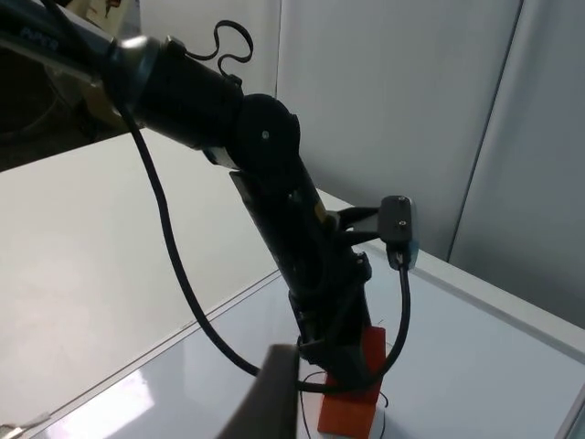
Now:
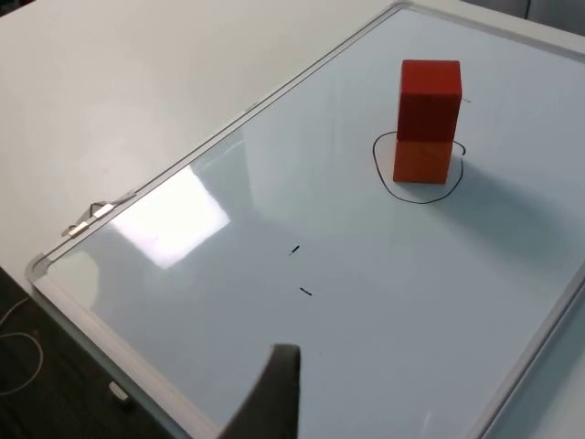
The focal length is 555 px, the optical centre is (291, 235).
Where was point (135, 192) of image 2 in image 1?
[50, 414]
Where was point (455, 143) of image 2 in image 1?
[380, 396]
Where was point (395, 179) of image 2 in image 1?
[319, 430]
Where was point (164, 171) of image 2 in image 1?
[86, 390]
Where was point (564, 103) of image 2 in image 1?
[480, 361]
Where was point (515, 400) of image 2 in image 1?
out of view
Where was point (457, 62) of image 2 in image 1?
[383, 330]
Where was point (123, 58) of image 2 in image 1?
[70, 253]
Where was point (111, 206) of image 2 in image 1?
[21, 429]
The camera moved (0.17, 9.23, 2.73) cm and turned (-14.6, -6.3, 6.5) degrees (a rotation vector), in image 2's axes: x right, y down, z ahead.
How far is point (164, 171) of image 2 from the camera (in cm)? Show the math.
Same point in image 1: (86, 390)
Lens distortion: small
Without the rotation = (86, 390) rotated by (14.6, 6.3, -6.5) degrees = (169, 259)
Shift in y = 259 - 171 = 88 px
Pixels from centre = 259 - 235 = 24 px
Depth = (focal length × move down - pixels from centre × move ahead) / shift = (555 × 9.23 - 24 × 2.73) / 88 = (5122.65 - 65.52) / 88 = 5057.13 / 88 = 57.5 cm
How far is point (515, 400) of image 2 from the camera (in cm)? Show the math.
Same point in image 1: out of view, so can't triangulate
Depth ≈ 39.1 cm
